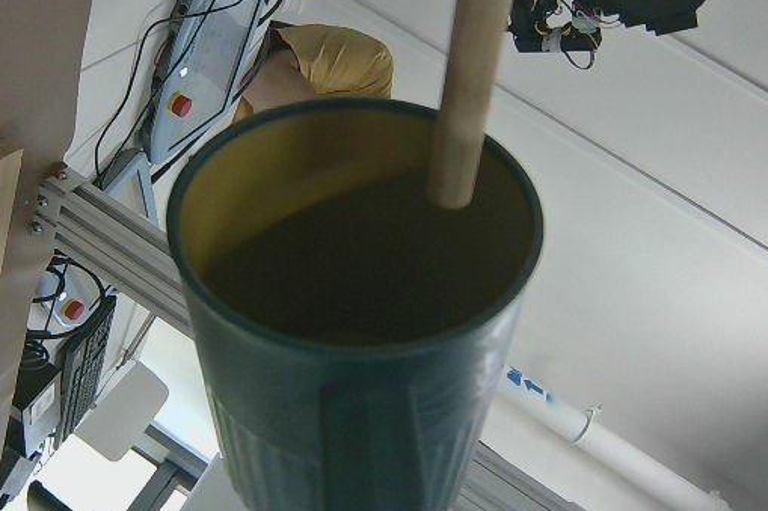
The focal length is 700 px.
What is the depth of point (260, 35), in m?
1.214
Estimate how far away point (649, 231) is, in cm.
242.9
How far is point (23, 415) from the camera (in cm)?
102.3
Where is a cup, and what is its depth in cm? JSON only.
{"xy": [352, 305], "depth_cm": 21.6}
